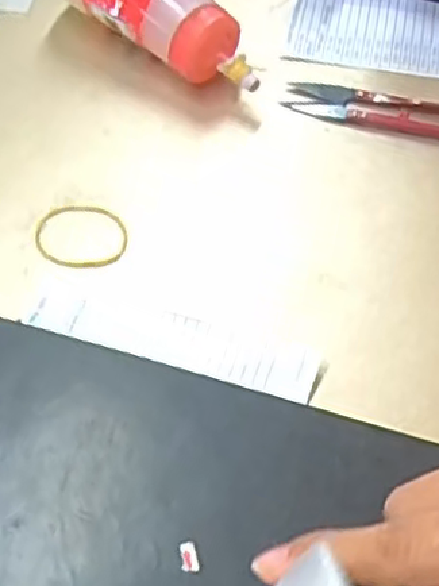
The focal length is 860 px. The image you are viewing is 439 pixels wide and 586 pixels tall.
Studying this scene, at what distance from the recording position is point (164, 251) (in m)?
0.444

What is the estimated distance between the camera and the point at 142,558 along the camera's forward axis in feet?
1.110

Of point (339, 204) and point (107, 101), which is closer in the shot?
point (339, 204)

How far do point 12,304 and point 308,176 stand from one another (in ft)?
0.569

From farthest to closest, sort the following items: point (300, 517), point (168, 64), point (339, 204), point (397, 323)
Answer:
point (168, 64), point (339, 204), point (397, 323), point (300, 517)

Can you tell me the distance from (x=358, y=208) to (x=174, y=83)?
13.9cm

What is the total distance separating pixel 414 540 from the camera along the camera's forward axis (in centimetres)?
24.2

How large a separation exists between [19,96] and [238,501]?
0.966 feet

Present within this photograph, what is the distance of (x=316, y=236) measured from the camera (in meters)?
0.449

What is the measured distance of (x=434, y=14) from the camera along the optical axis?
546mm

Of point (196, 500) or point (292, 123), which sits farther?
point (292, 123)

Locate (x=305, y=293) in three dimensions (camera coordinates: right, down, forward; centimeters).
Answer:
(4.4, 0.0, 42.7)

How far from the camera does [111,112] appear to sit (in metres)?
0.511

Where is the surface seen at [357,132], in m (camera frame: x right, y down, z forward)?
(0.080, -0.093, 0.489)

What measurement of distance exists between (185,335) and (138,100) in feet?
0.551

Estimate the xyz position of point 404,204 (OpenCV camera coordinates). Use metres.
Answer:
(0.101, -0.048, 0.458)

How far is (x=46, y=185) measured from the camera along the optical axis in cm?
47.7

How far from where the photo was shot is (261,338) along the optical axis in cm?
41.1

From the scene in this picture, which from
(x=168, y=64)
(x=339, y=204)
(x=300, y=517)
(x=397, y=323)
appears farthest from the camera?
(x=168, y=64)

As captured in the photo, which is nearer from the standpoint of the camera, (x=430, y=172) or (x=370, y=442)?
(x=370, y=442)

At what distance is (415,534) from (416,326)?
18.5 centimetres

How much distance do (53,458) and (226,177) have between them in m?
0.190

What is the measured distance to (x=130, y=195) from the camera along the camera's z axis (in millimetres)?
469
